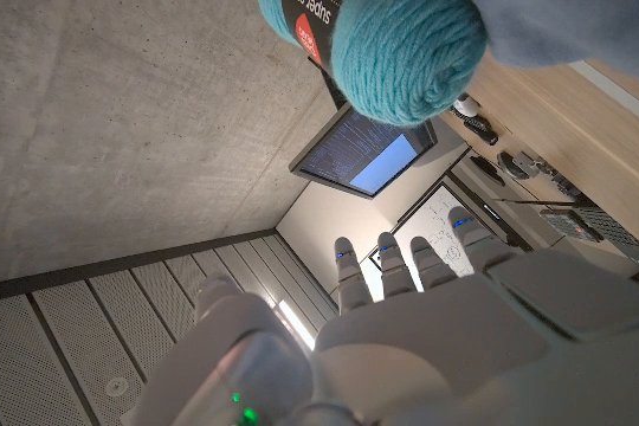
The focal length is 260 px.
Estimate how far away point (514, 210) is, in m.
1.823
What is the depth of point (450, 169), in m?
1.892
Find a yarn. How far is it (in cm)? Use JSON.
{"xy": [410, 43], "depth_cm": 16.5}
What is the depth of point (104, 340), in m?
1.146
